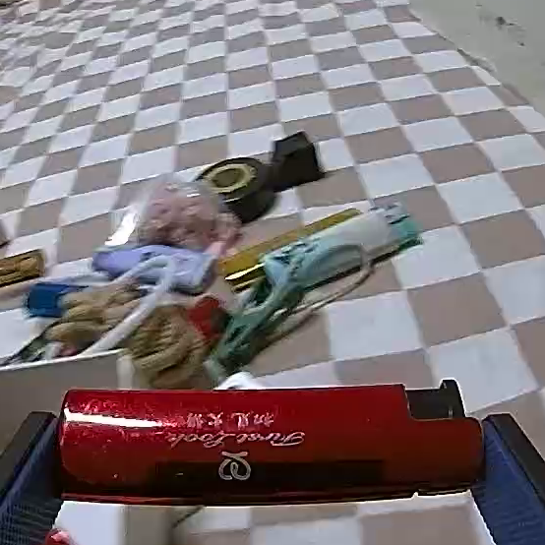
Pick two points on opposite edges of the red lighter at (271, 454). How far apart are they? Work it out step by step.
Actual size ≈ 2.1 cm
Opposite edges: (270, 390), (272, 505)
Apparent size = √((272 - 270)² + (505 - 390)²) = 115 px
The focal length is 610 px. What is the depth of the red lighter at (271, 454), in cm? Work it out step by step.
Depth = focal length × actual size / apparent size = 610 × 2.1 / 115 = 11.1 cm
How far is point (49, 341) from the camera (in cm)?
28.3
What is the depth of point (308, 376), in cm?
26.0
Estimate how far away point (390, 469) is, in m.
0.102
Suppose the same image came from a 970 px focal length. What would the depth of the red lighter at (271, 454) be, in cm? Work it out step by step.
Depth = focal length × actual size / apparent size = 970 × 2.1 / 115 = 17.7 cm
